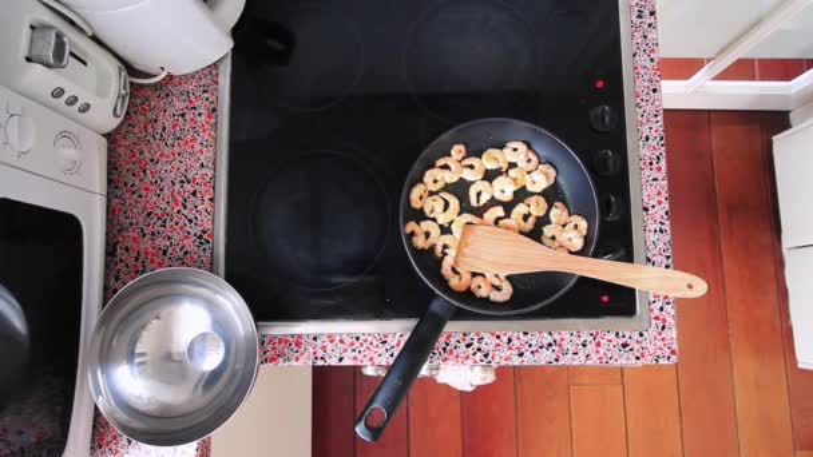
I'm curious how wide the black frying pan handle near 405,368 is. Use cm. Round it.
Width-wise, the black frying pan handle near 405,368 comes in at 3 cm.

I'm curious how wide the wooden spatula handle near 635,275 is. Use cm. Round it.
Width-wise, the wooden spatula handle near 635,275 comes in at 3 cm.

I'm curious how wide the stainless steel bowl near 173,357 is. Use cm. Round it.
Width-wise, the stainless steel bowl near 173,357 comes in at 21 cm.

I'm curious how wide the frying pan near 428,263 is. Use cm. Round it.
Width-wise, the frying pan near 428,263 comes in at 25 cm.

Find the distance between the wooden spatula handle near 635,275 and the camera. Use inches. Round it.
The range from the camera to the wooden spatula handle near 635,275 is 29 in.

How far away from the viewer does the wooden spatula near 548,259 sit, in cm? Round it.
The estimated depth of the wooden spatula near 548,259 from the camera is 77 cm.

